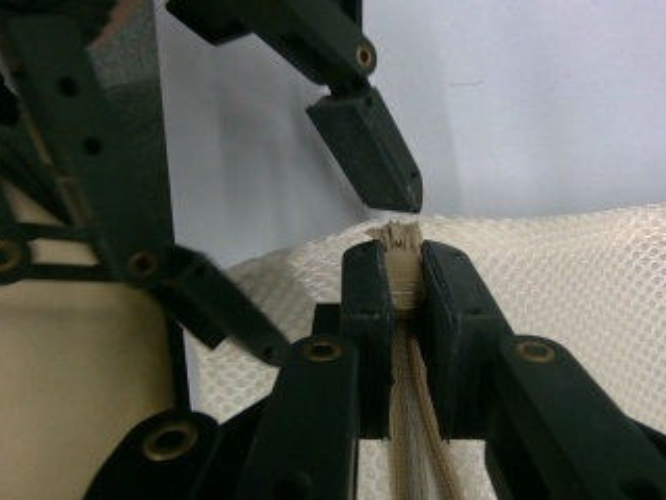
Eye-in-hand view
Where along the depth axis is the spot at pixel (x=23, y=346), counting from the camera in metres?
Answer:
0.206 m
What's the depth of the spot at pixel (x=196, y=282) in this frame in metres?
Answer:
0.111 m
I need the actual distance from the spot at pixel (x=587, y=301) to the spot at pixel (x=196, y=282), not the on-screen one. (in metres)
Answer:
0.133 m
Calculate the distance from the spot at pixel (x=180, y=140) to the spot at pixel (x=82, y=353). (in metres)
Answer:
0.116 m
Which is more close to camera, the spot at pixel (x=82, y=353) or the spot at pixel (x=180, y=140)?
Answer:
the spot at pixel (x=180, y=140)
